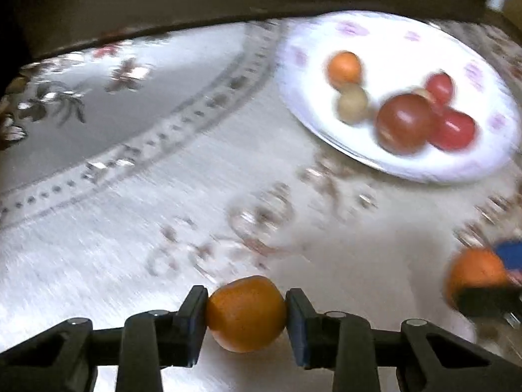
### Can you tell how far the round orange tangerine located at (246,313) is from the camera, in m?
0.129 metres

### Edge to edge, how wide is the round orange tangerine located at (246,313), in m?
0.031 metres

